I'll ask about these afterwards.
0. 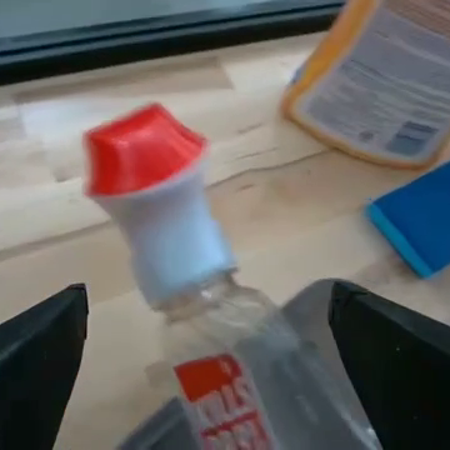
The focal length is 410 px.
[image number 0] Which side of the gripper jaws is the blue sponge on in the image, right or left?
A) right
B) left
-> A
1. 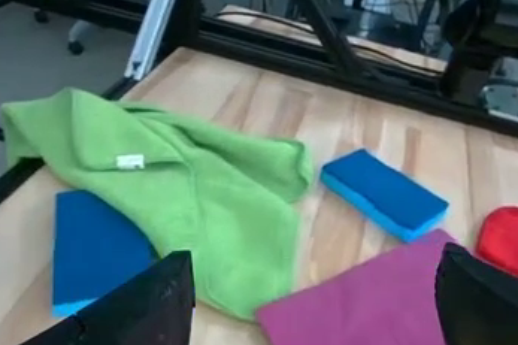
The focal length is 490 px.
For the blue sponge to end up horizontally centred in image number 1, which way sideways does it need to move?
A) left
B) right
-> A
